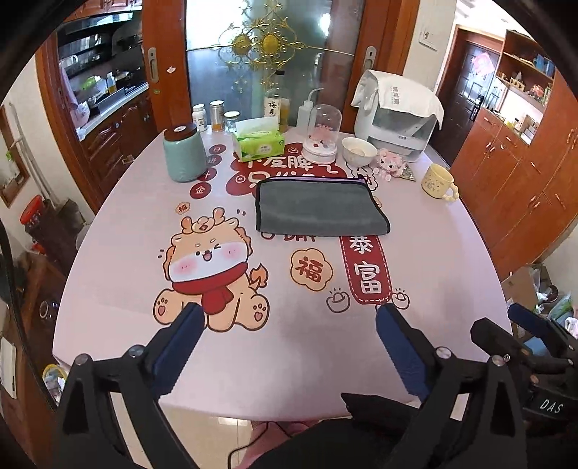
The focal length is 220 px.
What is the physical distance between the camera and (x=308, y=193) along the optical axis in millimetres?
519

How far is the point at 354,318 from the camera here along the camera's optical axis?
35.9 cm

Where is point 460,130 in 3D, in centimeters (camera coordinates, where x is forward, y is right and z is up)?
(200.9, 231.7, 152.8)

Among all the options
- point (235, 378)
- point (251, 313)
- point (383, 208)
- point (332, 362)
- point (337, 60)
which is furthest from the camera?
point (337, 60)

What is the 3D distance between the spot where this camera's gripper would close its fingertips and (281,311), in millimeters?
239

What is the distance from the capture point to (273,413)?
0.26 metres

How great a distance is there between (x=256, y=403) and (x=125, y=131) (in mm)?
1899

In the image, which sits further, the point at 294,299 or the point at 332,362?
the point at 294,299

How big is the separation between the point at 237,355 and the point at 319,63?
2.888 ft

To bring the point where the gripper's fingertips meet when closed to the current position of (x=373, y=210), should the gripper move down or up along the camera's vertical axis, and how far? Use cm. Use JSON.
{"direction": "up", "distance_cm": 11.6}

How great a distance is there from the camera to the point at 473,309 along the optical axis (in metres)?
0.37

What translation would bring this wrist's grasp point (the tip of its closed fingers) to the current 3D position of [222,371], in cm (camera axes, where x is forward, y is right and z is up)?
(15.8, -9.9, -15.9)

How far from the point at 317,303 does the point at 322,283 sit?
0.04 meters

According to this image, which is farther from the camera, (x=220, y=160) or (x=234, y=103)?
(x=234, y=103)

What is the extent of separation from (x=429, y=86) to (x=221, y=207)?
2.929 ft

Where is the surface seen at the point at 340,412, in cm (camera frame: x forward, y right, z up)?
(26.3, 8.2, -26.0)

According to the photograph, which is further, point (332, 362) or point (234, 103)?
point (234, 103)

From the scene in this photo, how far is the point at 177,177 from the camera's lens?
504mm

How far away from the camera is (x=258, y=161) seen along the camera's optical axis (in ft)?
1.96

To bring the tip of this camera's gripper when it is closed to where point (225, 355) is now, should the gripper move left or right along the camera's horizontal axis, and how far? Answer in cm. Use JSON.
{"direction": "left", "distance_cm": 9.5}

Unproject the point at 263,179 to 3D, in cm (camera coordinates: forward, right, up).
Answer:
(52.6, -5.8, 15.8)

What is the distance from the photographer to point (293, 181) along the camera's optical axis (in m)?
0.54

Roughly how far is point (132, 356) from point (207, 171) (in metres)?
0.57

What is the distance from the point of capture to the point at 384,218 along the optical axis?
18.42 inches

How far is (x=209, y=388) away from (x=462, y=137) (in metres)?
3.41

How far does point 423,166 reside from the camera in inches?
27.78

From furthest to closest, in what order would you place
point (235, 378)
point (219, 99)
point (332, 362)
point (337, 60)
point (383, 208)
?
point (219, 99)
point (337, 60)
point (383, 208)
point (332, 362)
point (235, 378)
